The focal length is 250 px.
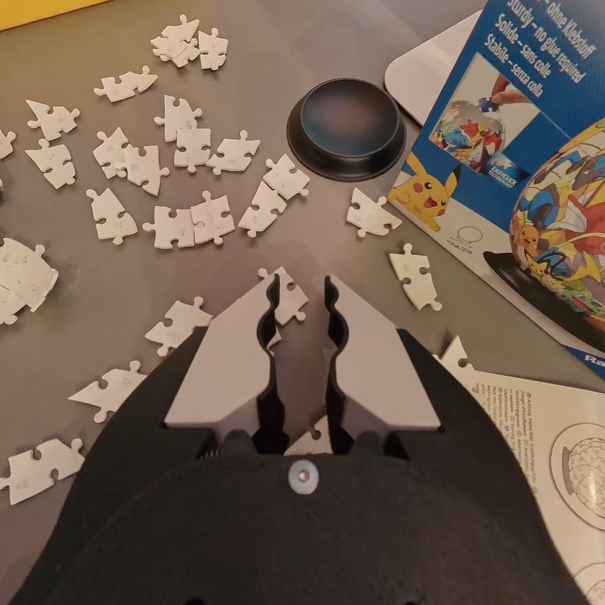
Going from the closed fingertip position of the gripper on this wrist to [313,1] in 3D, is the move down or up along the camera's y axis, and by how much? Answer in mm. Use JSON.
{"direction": "up", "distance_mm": 260}

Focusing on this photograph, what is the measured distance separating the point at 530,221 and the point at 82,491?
18.4cm

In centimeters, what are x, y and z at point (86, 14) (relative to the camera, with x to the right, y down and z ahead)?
(-19.0, -25.3, 22.3)

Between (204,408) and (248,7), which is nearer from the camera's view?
(204,408)

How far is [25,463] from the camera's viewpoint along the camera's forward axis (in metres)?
0.136

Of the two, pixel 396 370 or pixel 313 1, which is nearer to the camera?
pixel 396 370

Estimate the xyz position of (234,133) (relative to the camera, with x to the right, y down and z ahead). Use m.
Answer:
(-0.053, -0.130, 0.195)

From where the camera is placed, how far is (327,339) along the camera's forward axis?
15.8cm

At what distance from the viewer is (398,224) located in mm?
177

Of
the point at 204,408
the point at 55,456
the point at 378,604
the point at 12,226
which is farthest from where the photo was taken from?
the point at 12,226

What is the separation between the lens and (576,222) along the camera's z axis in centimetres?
10.8

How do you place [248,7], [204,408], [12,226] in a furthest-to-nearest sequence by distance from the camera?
[248,7] > [12,226] > [204,408]

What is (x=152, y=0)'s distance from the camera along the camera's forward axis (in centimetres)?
22.8

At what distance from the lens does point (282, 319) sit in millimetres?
158

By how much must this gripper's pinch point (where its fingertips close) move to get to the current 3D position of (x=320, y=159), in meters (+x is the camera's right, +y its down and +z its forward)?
(0.012, -0.087, 0.029)

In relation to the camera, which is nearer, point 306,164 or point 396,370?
point 396,370

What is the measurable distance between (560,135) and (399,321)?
0.346 ft

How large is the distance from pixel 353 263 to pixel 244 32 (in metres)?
0.232

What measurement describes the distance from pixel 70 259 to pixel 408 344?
21.0 centimetres

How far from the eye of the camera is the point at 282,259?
0.171 m

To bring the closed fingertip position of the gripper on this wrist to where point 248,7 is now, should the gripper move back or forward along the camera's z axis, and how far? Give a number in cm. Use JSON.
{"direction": "forward", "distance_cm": 7.6}

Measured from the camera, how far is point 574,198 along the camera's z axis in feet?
0.336

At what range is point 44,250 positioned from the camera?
168mm

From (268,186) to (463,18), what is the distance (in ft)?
0.807

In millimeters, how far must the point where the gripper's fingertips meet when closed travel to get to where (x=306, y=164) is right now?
94

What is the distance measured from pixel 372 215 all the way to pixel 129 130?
19.5 cm

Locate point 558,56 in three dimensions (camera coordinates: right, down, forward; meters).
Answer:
(0.081, -0.078, 0.080)
